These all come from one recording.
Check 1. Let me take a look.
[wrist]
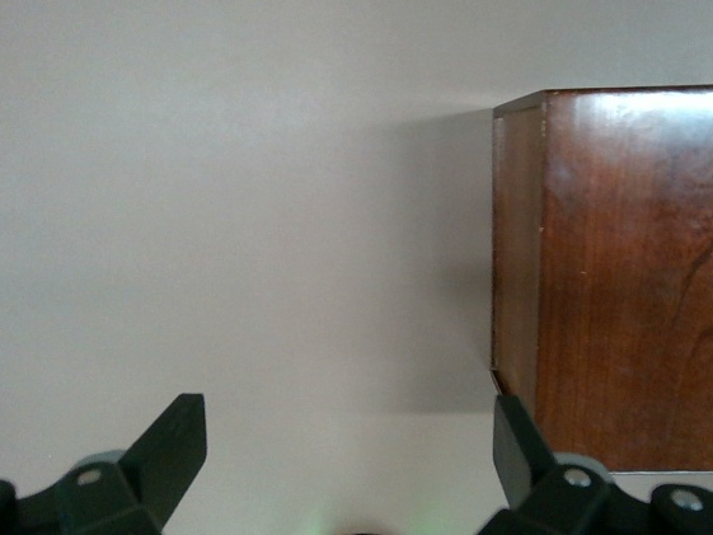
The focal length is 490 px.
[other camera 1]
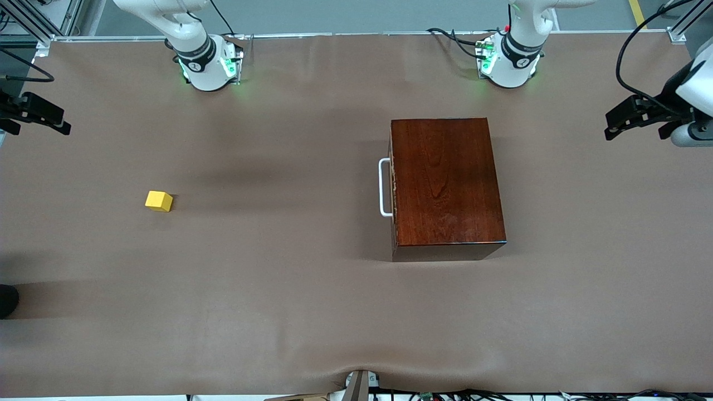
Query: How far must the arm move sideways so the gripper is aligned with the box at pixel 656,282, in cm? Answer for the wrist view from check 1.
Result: right 24.5
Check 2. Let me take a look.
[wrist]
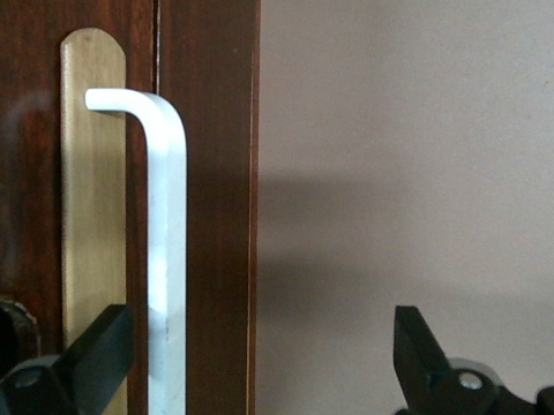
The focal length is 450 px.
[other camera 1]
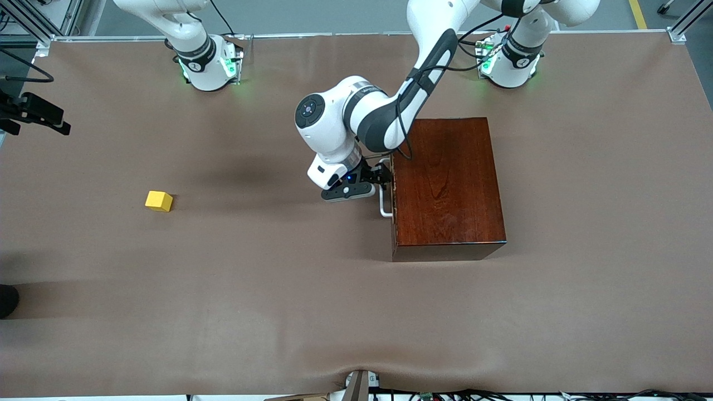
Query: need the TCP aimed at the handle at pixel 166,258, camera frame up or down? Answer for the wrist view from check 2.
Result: up
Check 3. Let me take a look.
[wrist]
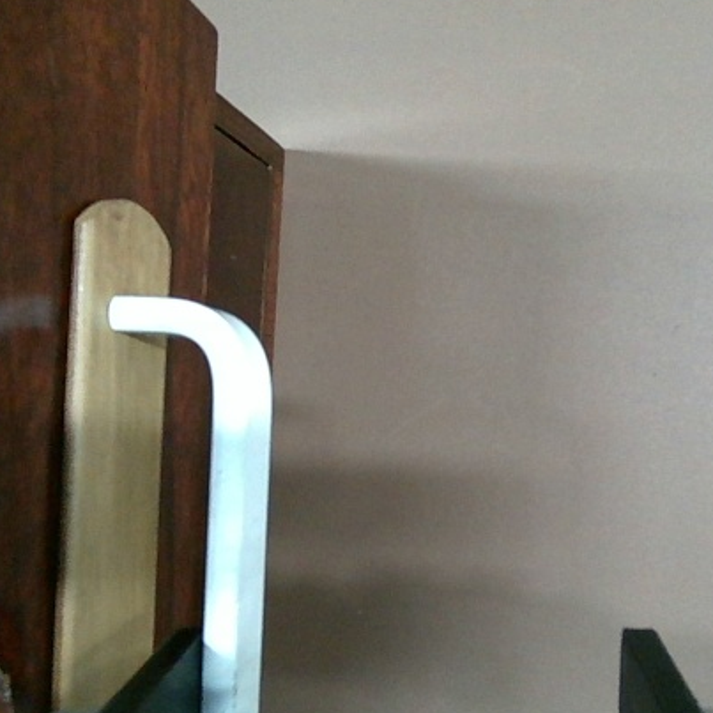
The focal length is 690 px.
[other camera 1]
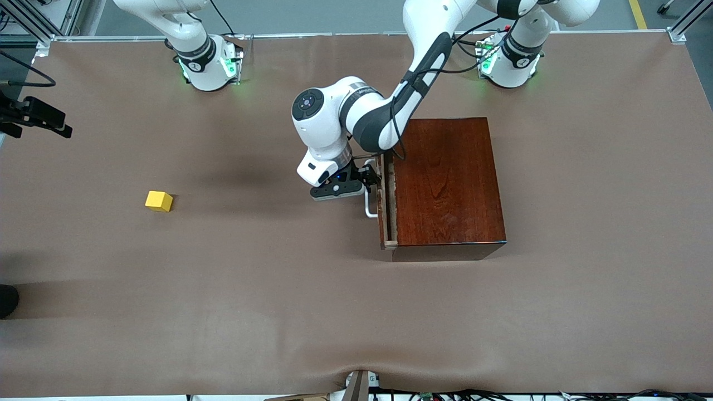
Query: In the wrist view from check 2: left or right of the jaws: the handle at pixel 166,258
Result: left
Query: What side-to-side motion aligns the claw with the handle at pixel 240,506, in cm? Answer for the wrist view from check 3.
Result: left 3.4
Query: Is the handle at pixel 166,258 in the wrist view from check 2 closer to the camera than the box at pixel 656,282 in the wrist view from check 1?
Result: yes
